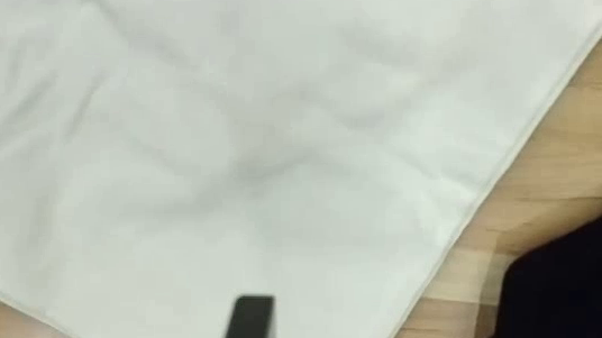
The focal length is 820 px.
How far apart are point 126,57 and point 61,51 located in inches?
1.22

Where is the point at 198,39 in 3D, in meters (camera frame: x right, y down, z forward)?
(-0.044, -0.055, 0.368)

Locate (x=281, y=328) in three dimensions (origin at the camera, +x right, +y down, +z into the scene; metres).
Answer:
(-0.009, 0.077, 0.392)

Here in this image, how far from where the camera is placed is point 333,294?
383 mm

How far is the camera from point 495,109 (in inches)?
13.60

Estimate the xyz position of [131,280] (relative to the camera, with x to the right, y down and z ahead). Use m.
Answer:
(-0.082, 0.055, 0.404)

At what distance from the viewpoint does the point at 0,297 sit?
419 mm

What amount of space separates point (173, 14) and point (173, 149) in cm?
6.0

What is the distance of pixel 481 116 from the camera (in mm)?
348

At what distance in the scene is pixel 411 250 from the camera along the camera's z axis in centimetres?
37.0

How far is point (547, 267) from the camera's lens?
0.356 meters

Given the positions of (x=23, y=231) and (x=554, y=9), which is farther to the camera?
(x=23, y=231)

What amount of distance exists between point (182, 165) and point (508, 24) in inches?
6.20

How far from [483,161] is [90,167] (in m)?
0.182

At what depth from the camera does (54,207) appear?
403 mm

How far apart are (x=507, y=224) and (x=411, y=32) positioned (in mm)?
95

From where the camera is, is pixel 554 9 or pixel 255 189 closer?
pixel 554 9

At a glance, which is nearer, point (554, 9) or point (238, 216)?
point (554, 9)

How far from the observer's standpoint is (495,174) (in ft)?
1.158

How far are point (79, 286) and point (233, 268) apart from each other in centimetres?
8.0

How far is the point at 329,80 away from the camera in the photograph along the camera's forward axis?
360mm
